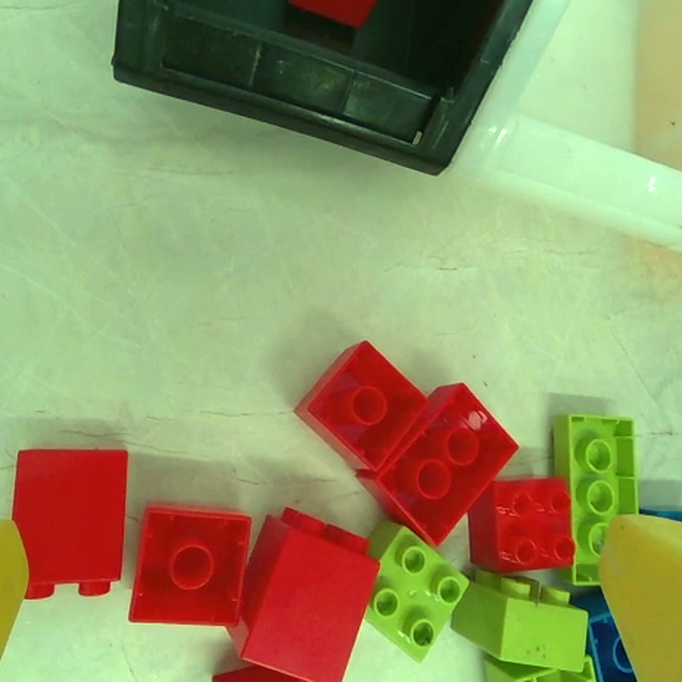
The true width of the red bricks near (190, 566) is 31 mm.
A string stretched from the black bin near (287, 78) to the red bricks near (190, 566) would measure 157 mm.
